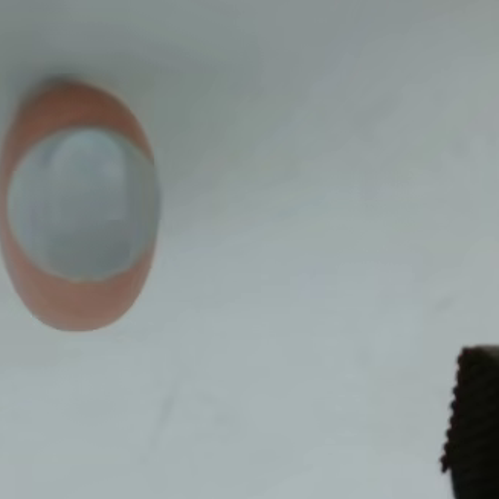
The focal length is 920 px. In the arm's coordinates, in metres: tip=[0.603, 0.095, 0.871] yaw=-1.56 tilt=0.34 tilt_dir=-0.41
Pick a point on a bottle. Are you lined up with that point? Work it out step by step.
Bottle: at (77, 203)
Spot straight below the gripper: (115, 288)
Gap right in the image: about -0.008 m
Gap up in the image: about 0.018 m
Image right, in the arm's axes = (cos(yaw), sin(yaw)) = (cos(-1.56), sin(-1.56)) = (0.011, -1.000)
Image up, in the arm's axes = (-sin(yaw), cos(yaw)) = (1.000, 0.011)
Move = gap right * image right + gap up * image up = -0.008 * (0.011, -1.000) + 0.018 * (1.000, 0.011) = (0.018, 0.008) m
New position = tip + move = (0.603, 0.095) + (0.018, 0.008) = (0.621, 0.103) m
Length of the move = sqrt(0.018^2 + 0.008^2) = 0.01970 m
Lined up (within 0.02 m)? 0.01970 < 0.02, so yes
